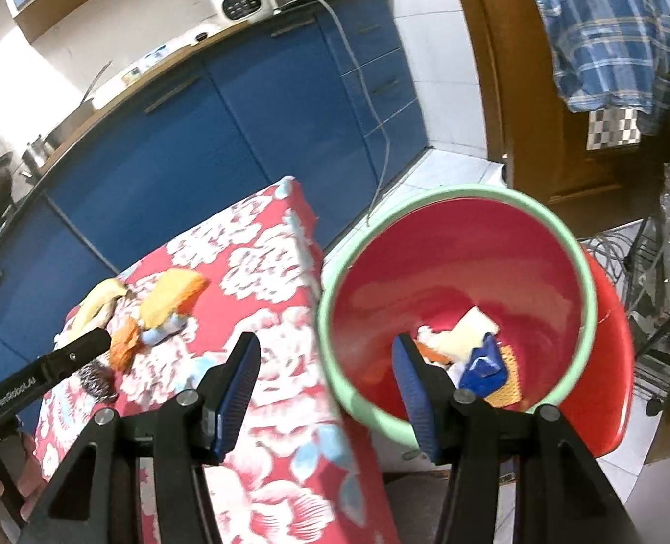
[request] For this image, determine the depth of pixel (442, 292). Roughly is fine.
[reply] 16 inches
[request] Find the distance between pixel (385, 357) and the camera. Roughly is fine.
[reply] 15 inches
[request] Need depth of pixel (239, 362) from the camera. Roughly is fine.
[reply] 4 inches
[request] Need depth of pixel (179, 153) from the camera. Roughly is fine.
[reply] 23 inches
[request] How far from the camera would you say pixel (154, 90) is? Roughly is fine.
[reply] 19 inches
[request] How far is pixel (385, 484) from me, looking through this camera? Roughly is fine.
[reply] 13 inches
[request] Would pixel (518, 456) be more than 5 inches from the camera in this shot?
[reply] no
